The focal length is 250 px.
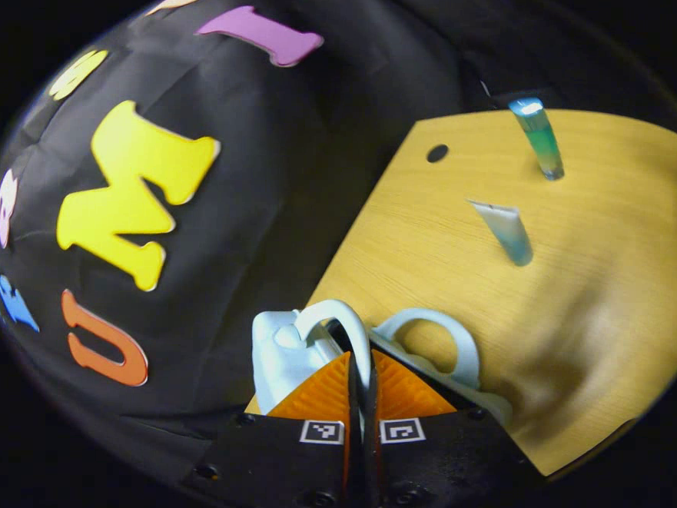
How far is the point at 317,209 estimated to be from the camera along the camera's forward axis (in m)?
0.380

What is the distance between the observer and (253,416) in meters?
0.066

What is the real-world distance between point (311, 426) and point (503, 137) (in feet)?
1.452

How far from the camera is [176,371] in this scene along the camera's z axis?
0.331 meters

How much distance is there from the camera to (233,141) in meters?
0.279

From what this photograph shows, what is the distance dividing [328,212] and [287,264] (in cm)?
11.7

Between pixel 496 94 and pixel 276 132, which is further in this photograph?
pixel 496 94

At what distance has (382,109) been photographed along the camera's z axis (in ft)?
1.233

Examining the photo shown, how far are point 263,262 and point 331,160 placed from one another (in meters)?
0.210

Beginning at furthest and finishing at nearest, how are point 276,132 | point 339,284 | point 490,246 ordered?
point 339,284
point 276,132
point 490,246

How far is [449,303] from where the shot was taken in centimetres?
25.5

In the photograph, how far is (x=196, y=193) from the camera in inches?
11.05

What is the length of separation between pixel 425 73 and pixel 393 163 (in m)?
0.281

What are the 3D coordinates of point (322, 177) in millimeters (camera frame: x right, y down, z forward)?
(-27, -137, 367)

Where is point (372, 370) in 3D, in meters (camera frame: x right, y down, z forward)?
(0.016, 0.070, 0.114)

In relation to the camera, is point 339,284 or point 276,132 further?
point 339,284

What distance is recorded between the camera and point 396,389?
9.6 cm
